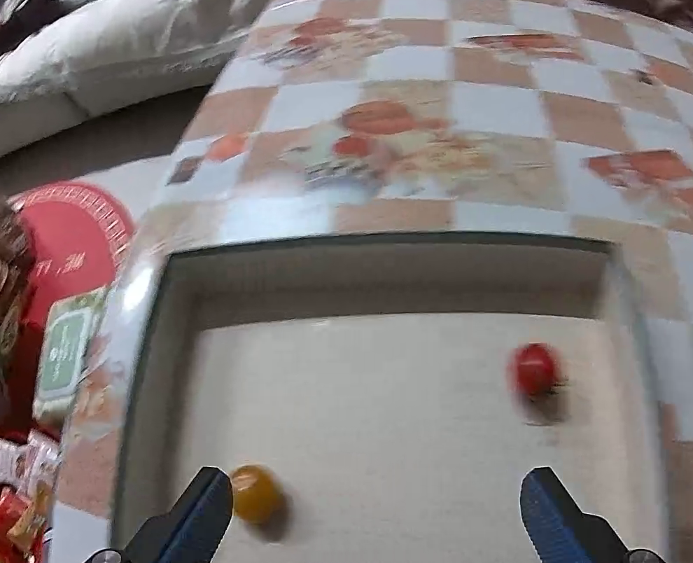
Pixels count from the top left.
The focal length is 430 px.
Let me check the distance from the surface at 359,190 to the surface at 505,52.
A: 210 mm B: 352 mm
A
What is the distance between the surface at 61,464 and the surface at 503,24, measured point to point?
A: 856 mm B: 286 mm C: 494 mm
C
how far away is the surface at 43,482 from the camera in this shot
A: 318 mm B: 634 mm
A
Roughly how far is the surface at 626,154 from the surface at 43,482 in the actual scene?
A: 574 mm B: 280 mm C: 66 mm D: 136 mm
A
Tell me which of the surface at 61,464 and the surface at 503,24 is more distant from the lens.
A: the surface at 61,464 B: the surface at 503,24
B
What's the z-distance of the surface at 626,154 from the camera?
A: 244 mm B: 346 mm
A
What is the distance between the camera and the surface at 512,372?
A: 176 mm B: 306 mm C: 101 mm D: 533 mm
A
